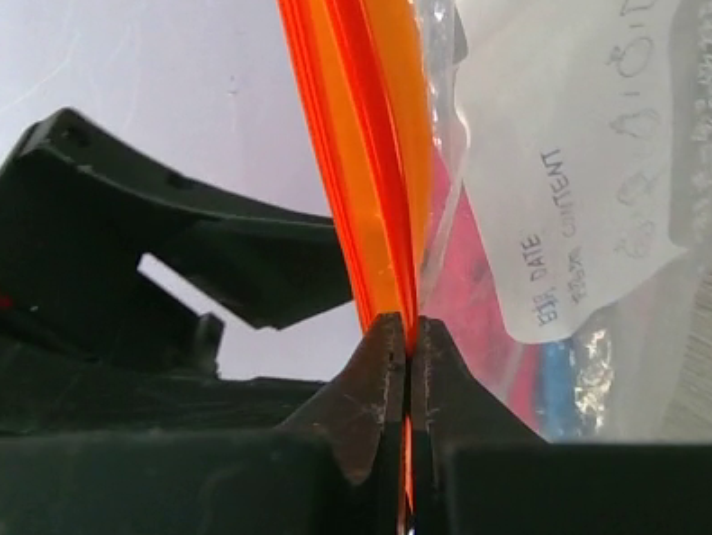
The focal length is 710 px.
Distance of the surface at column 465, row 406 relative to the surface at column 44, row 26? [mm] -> Roughly 650 millimeters
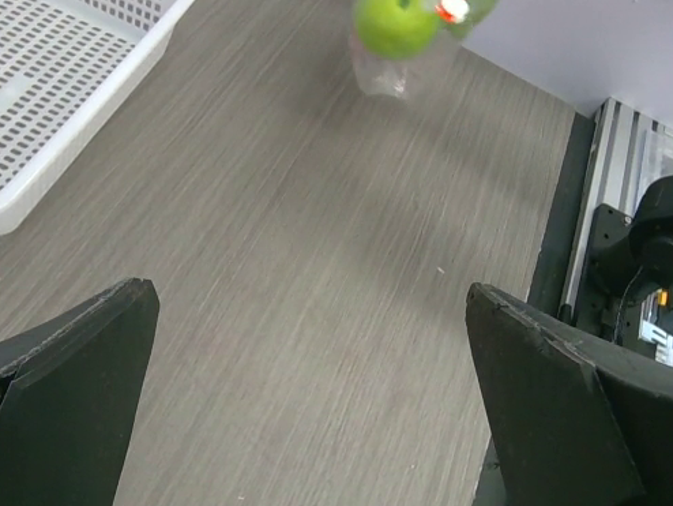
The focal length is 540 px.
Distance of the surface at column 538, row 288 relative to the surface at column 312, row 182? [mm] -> Roughly 269 millimeters
